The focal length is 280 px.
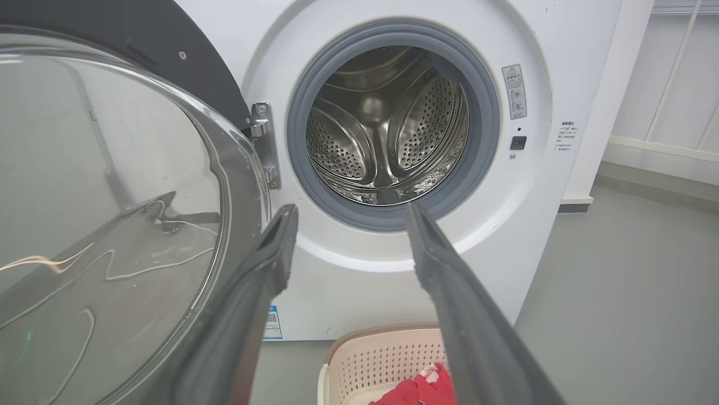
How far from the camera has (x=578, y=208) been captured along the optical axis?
1181mm

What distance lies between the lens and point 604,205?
123.0cm

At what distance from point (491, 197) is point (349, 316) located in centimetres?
37.5

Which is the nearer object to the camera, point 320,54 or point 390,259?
point 320,54

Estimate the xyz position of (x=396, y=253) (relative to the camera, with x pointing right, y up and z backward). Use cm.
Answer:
(7.7, -11.5, -53.7)

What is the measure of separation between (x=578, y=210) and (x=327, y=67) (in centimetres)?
131.1

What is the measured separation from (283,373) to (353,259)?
303 millimetres

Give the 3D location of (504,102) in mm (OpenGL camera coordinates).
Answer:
(228, 143, -421)

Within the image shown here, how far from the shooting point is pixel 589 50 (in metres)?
0.371

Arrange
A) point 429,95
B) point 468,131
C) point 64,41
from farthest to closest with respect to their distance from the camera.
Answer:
point 429,95 → point 468,131 → point 64,41

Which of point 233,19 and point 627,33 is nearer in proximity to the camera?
point 233,19

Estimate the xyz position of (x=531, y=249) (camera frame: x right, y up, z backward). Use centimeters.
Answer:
(33.3, -10.4, -52.2)

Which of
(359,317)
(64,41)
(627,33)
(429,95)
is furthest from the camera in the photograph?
(627,33)

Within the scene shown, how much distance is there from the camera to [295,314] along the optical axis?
1.914 ft

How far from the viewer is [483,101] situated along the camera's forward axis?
1.373ft

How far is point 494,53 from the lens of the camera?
1.278 feet

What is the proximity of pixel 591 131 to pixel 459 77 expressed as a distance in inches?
39.31

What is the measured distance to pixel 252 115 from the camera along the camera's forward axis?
0.417m

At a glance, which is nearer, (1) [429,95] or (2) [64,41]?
(2) [64,41]

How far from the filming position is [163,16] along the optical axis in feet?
0.795

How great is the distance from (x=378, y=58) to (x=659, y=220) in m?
1.360

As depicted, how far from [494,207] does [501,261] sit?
0.116 meters

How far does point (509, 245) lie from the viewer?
516mm
